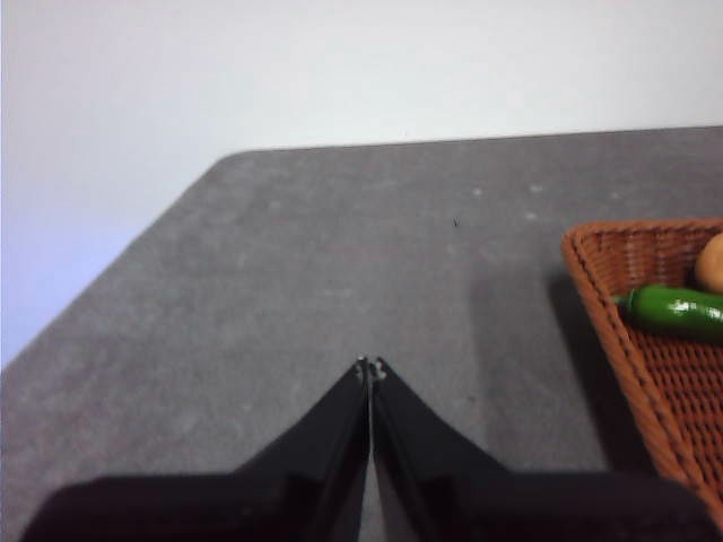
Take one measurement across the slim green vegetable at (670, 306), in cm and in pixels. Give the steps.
Real size ≈ 2.9 cm
Opposite edges: (666, 333), (674, 289)
Size in the image = sqrt((674 - 666)^2 + (333 - 289)^2) = 45 px
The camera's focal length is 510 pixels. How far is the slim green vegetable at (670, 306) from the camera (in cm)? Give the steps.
Depth = focal length * real size / size in the image = 510 * 2.9 / 45 = 32.9 cm
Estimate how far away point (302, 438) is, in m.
0.090
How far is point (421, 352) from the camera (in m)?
0.362
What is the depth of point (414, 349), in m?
0.366
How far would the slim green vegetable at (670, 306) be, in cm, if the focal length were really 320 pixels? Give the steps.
Depth = focal length * real size / size in the image = 320 * 2.9 / 45 = 20.6 cm
